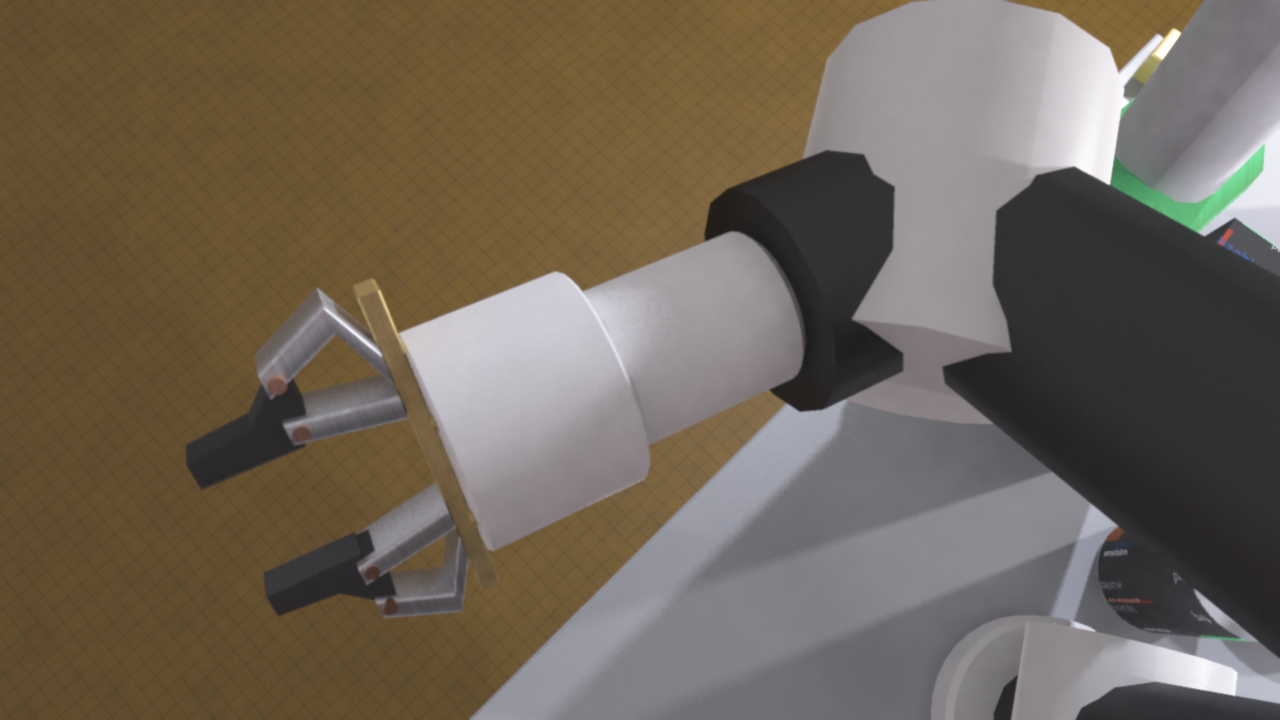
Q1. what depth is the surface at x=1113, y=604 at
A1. About 0.576 meters.

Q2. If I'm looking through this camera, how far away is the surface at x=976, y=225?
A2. About 0.253 meters.

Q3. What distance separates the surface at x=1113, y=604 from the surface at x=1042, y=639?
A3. About 0.135 meters.

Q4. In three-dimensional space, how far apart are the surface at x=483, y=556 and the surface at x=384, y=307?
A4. About 0.088 meters.

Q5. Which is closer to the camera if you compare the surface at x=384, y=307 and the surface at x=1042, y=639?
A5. The surface at x=384, y=307.

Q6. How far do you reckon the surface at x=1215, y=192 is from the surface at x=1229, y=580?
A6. About 0.390 meters.

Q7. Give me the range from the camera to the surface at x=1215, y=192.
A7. About 0.515 meters.

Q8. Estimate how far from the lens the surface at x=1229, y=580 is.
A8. About 0.211 meters.

